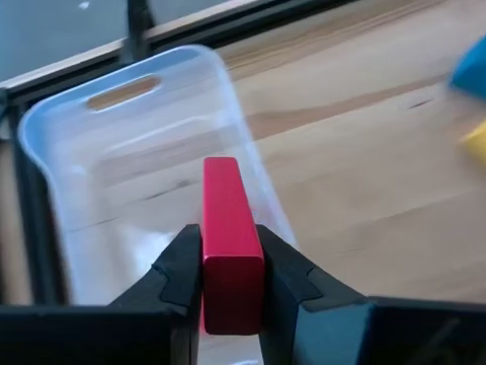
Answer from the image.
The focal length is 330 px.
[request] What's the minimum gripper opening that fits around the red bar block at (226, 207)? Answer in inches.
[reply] Around 0.6 inches, I'd say.
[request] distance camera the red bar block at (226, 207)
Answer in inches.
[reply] About 3.8 inches from the camera.
